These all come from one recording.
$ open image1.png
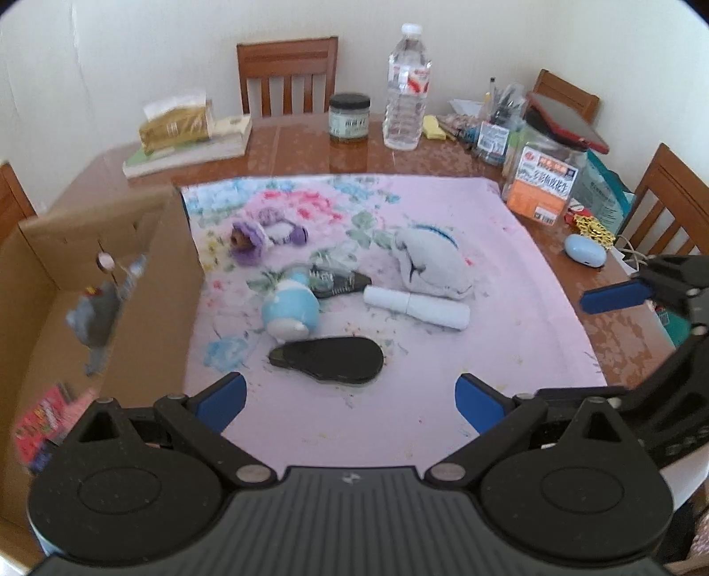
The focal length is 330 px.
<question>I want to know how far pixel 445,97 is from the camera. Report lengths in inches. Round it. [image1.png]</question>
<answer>47 inches</answer>
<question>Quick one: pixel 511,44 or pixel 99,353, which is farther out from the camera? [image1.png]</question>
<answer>pixel 511,44</answer>
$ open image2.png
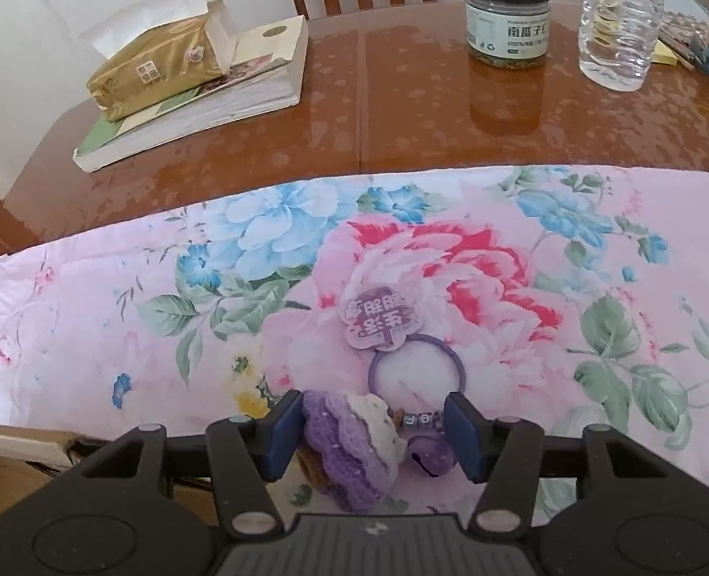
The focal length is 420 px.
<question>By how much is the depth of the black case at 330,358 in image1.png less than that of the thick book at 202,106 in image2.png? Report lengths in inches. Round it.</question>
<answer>2 inches</answer>
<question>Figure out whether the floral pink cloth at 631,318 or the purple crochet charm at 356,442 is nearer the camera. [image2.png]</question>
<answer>the purple crochet charm</answer>
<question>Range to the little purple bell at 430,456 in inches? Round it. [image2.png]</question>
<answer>6 inches</answer>
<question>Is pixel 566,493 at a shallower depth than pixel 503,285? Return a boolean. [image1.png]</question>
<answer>true</answer>
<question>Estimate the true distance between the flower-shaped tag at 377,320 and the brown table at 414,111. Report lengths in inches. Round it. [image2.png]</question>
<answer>7 inches</answer>
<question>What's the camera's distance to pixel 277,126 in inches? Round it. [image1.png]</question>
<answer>23 inches</answer>
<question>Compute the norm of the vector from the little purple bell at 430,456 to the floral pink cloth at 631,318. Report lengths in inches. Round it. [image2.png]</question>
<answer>5 inches</answer>
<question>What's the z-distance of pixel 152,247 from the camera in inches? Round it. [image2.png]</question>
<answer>10 inches</answer>
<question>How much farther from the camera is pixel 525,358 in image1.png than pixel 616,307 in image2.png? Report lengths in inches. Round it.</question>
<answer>3 inches</answer>
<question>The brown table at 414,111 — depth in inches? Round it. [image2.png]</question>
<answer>11 inches</answer>
